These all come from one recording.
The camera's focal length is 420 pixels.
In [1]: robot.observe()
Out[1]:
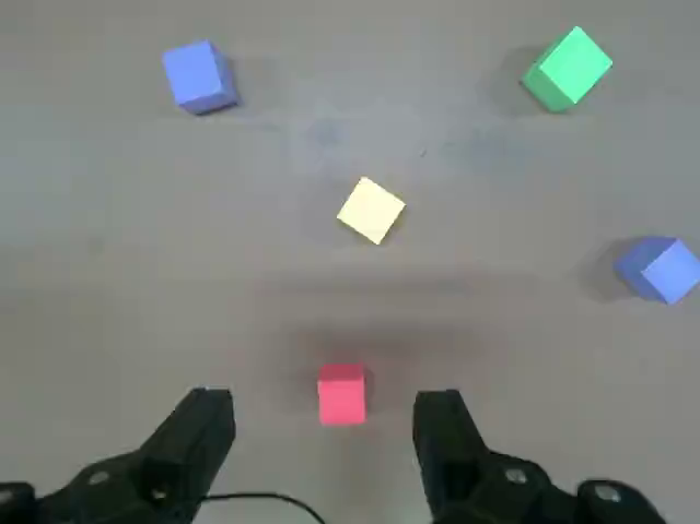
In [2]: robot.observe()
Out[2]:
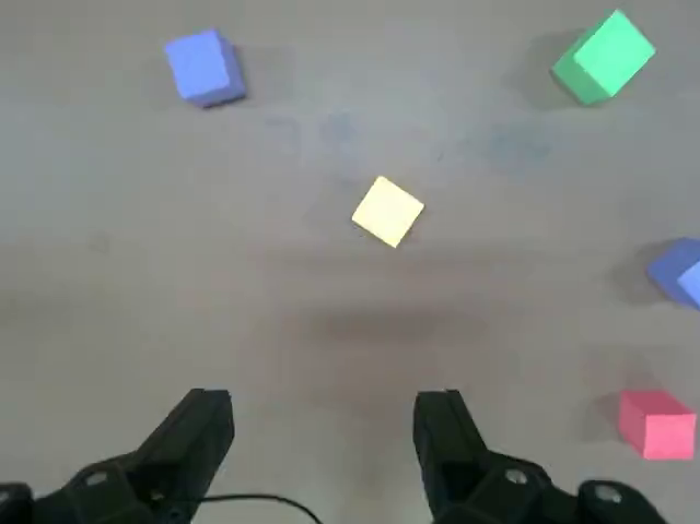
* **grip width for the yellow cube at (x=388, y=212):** 6.4 cm
